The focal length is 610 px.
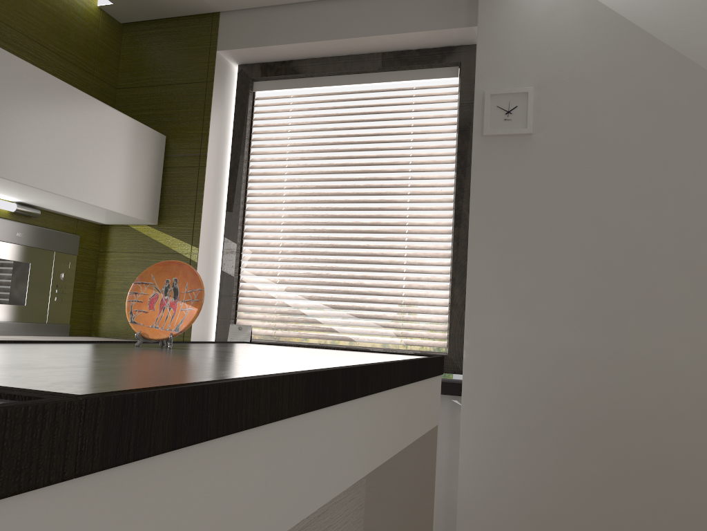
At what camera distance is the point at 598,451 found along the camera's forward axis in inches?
83.2

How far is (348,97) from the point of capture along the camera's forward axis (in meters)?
13.3

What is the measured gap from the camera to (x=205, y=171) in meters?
2.87

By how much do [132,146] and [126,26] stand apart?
32.1 inches

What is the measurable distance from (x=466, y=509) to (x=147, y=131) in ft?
6.90

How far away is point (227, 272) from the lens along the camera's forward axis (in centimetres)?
295

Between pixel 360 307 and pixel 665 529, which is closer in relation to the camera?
pixel 665 529

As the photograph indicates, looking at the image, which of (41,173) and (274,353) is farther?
(41,173)

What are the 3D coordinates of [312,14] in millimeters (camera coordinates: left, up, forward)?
(188, 1143, 2797)

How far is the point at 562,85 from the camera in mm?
2301

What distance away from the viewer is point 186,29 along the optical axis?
2999mm

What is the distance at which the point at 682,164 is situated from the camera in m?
2.14

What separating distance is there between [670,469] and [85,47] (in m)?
3.00

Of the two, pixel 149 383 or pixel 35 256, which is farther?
pixel 35 256

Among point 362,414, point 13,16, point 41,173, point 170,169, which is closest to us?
point 362,414

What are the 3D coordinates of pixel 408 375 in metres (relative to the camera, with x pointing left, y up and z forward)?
(-0.12, -0.24, 1.36)

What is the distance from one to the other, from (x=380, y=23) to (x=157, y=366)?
227 centimetres

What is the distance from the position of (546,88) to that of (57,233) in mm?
2154

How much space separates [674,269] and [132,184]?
221 cm

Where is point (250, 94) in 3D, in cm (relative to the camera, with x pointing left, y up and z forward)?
(51, 85, 304)

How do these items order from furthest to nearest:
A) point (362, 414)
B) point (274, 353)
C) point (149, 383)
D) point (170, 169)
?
point (170, 169)
point (274, 353)
point (362, 414)
point (149, 383)

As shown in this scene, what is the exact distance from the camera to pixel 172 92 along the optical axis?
2980mm

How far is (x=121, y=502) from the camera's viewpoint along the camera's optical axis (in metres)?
0.47
